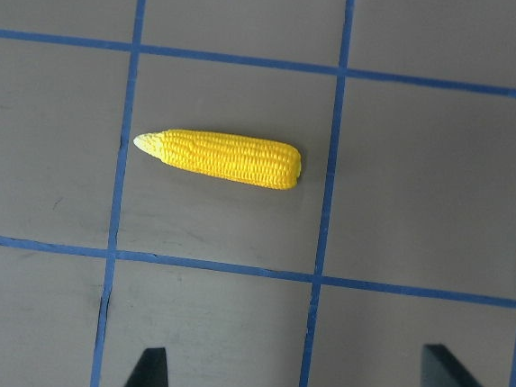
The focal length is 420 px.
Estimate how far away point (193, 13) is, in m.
0.480
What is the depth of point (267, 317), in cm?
48.2
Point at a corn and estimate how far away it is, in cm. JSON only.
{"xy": [250, 160], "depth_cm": 43.4}
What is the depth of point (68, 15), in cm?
48.2
